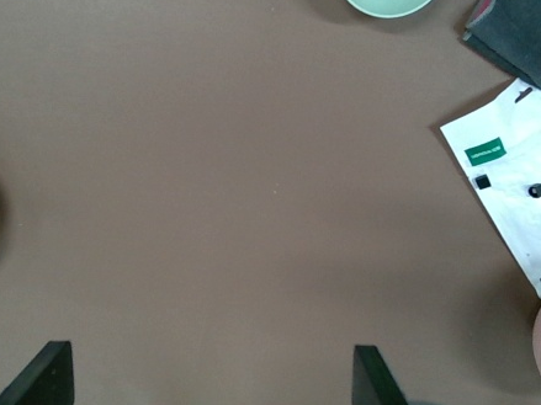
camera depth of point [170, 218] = 59 centimetres
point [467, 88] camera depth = 55 centimetres
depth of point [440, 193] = 58 centimetres
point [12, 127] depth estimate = 56 centimetres
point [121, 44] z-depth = 53 centimetres
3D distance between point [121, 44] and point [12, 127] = 17 centimetres
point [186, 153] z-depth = 57 centimetres
